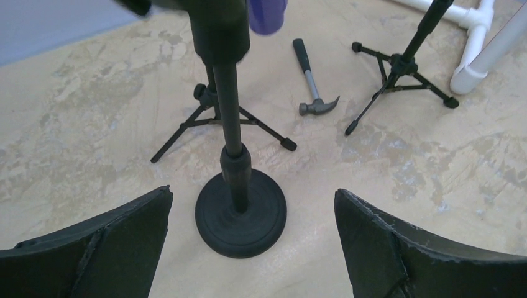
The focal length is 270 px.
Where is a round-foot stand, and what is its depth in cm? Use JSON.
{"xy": [240, 235], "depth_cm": 29.9}
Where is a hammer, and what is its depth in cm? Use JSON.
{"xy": [317, 108], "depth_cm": 39.5}
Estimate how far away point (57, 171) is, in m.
0.340
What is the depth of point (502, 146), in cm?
39.7
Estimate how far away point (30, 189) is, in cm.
32.7
